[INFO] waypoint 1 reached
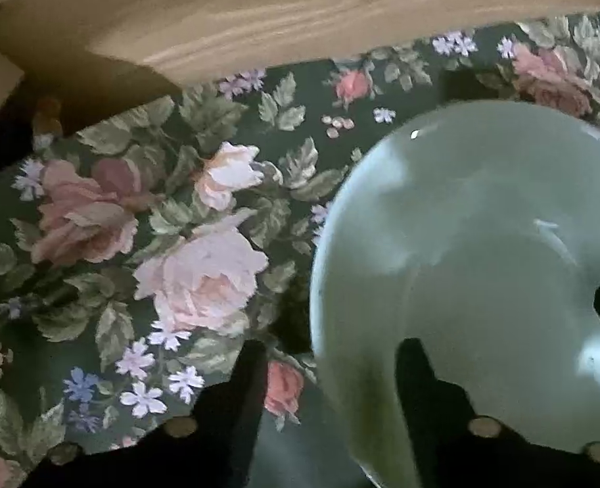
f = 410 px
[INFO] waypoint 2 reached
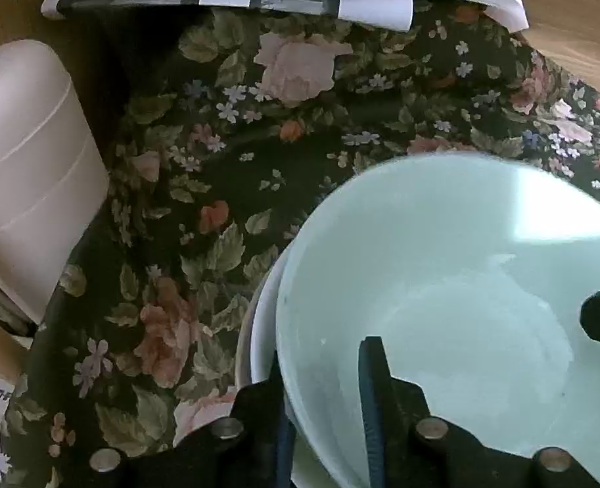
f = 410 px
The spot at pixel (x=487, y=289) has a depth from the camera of 14.6 cm.
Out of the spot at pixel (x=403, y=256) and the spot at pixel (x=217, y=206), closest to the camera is the spot at pixel (x=403, y=256).
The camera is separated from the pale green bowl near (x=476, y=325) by 14.0 cm.
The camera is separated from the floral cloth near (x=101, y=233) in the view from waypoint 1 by 15.7 cm.
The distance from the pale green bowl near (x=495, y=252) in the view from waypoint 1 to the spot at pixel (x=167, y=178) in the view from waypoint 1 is 14.4 cm.
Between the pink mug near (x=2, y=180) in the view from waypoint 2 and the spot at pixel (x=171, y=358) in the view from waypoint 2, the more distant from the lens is the spot at pixel (x=171, y=358) in the view from waypoint 2.
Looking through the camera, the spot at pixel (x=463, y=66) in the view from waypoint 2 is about 26.5 cm away.
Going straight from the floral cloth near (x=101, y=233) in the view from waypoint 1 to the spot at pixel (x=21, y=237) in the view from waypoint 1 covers 3.8 cm.
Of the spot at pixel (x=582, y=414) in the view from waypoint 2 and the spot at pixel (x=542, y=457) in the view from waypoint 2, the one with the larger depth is the spot at pixel (x=582, y=414) in the view from waypoint 2.
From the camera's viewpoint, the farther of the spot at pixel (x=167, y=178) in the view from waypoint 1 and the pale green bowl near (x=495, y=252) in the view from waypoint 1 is the spot at pixel (x=167, y=178) in the view from waypoint 1.
